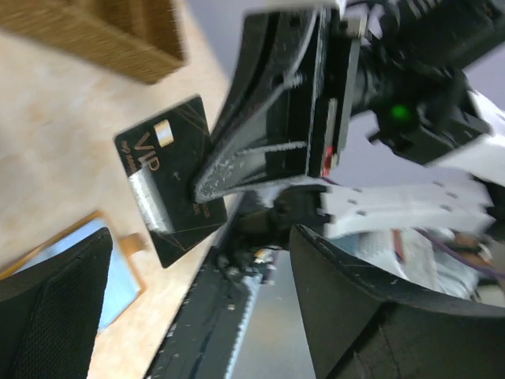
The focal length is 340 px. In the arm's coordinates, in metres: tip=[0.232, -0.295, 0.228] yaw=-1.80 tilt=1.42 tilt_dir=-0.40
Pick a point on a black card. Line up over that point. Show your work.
Black card: at (163, 148)
Going straight down, the gripper lands at: (3, 291)
Offset right in the picture ~ -0.009 m, ignoring height (the point only appears right of the landing spot because of the viewpoint)
Offset up in the picture ~ 0.048 m
Picture right, in the arm's axes = (cos(yaw), sin(yaw)) = (cos(-1.80), sin(-1.80)) = (-0.227, -0.974)
Picture up, in the arm's axes = (-sin(yaw), cos(yaw)) = (0.974, -0.227)
Move = offset right * picture right + offset up * picture up = -0.009 * (-0.227, -0.974) + 0.048 * (0.974, -0.227) = (0.049, -0.002) m
Goal = tip + move = (0.232, -0.295) + (0.049, -0.002) = (0.281, -0.297) m
Length of the move = sqrt(0.049**2 + (-0.002)**2) = 0.049 m
Lined up before the move (within 0.02 m)? 0.049 >= 0.02, so no
